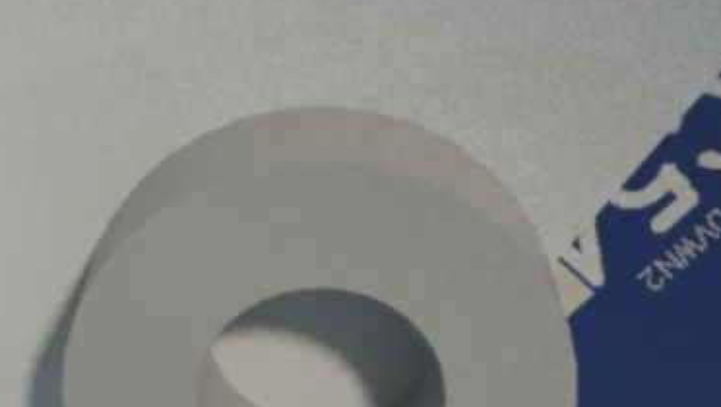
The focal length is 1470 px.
the spot at (x=555, y=103) camera distance: 194 millimeters
the spot at (x=303, y=80) range from camera: 192 millimeters
the spot at (x=309, y=406) distance from viewpoint: 212 millimeters
